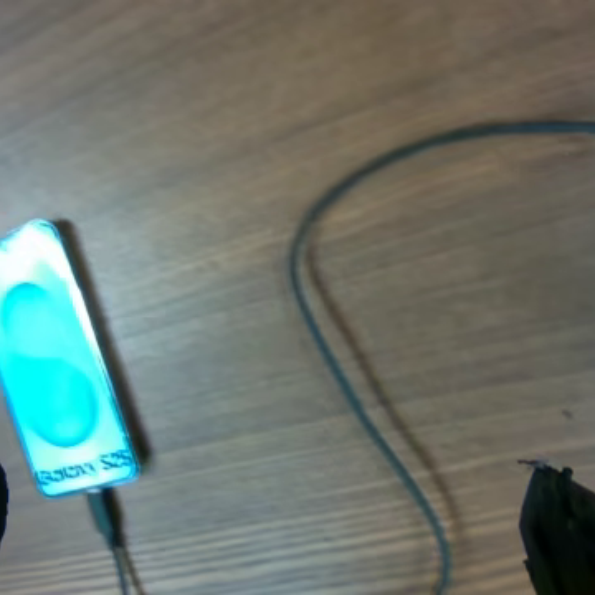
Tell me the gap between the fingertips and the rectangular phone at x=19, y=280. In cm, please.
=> 24.3 cm
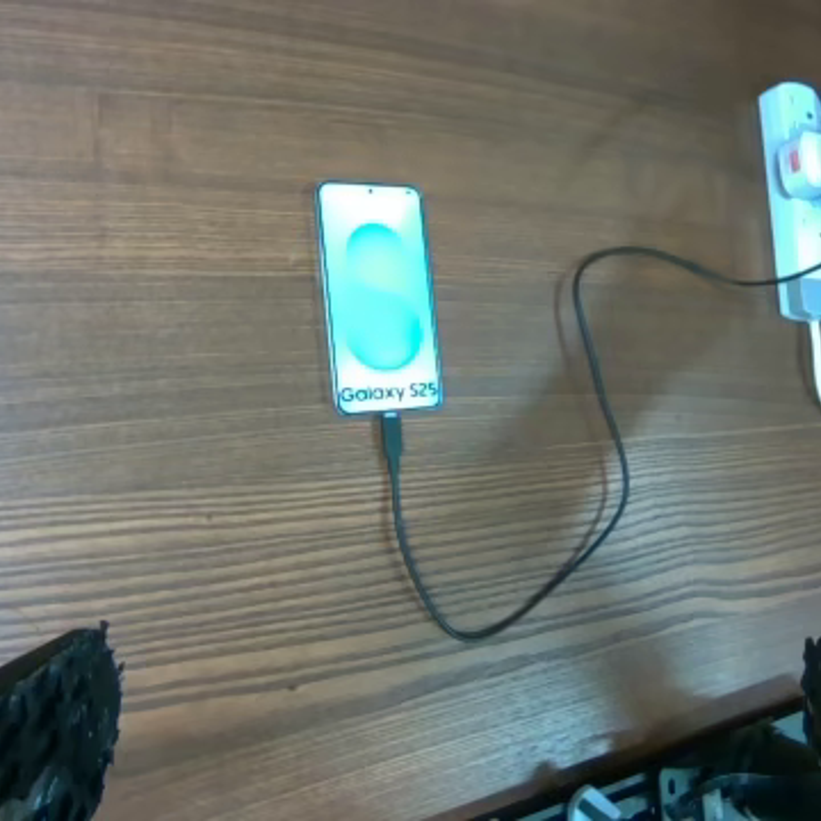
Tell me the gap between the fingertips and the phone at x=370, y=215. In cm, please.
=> 41.0 cm
